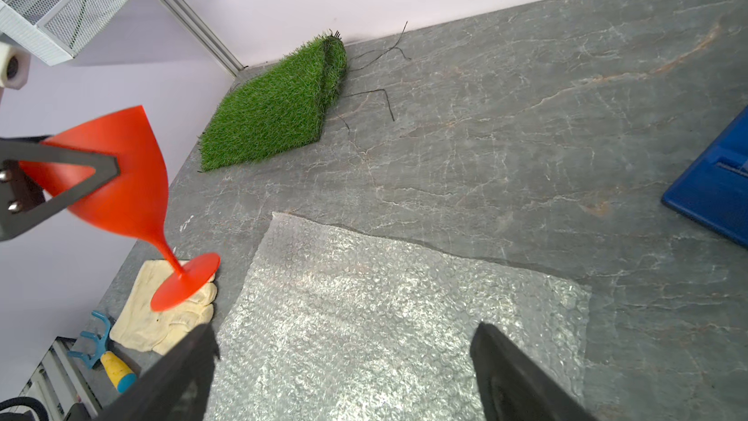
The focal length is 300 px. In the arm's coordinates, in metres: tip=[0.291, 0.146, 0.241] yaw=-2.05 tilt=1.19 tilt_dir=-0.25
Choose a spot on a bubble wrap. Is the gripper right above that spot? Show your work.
Bubble wrap: pixel (343, 367)
Going straight down, the gripper lands at: (475, 395)
Offset right in the image: about -0.123 m
Offset up in the image: about 0.025 m
Image right, in the arm's axes = (cos(yaw), sin(yaw)) = (cos(-2.05), sin(-2.05)) = (-0.461, -0.887)
Image up, in the arm's axes = (-sin(yaw), cos(yaw)) = (0.887, -0.461)
Move = offset right * image right + offset up * image up = -0.123 * (-0.461, -0.887) + 0.025 * (0.887, -0.461) = (0.079, 0.098) m
New position = tip + move = (0.291, 0.146) + (0.079, 0.098) = (0.370, 0.244) m
Distance to move = sqrt(0.079^2 + 0.098^2) = 0.126 m
Lined up (within 0.02 m)? 0.126 >= 0.02, so no
